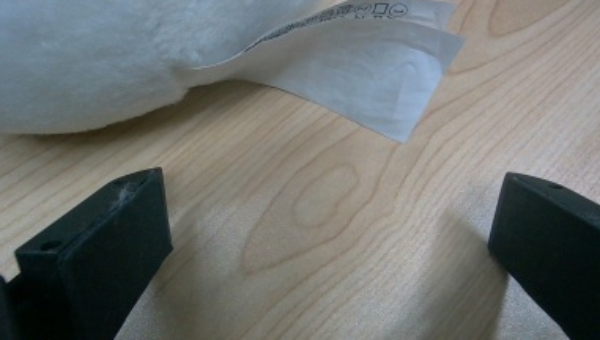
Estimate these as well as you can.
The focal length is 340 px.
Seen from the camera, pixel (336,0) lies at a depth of 14 cm.
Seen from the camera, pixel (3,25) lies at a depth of 6 cm.
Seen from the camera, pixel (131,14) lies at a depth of 7 cm.
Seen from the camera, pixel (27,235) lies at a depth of 10 cm.
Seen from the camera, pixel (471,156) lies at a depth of 11 cm.
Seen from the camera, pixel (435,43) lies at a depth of 9 cm.
